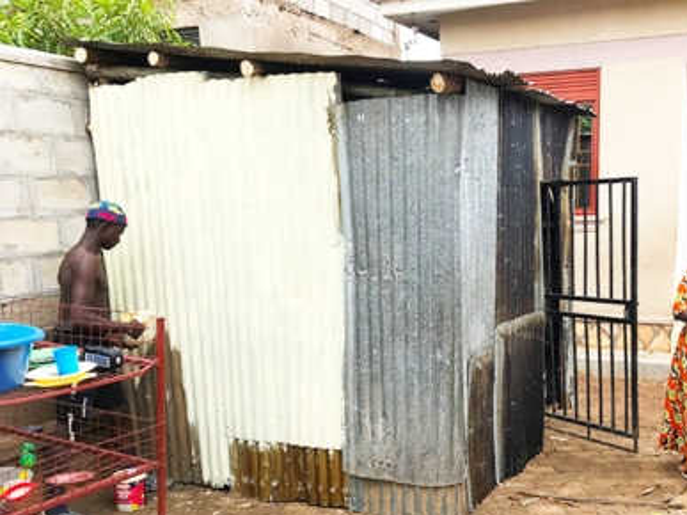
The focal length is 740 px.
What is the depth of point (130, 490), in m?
5.043
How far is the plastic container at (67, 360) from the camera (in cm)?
335.4
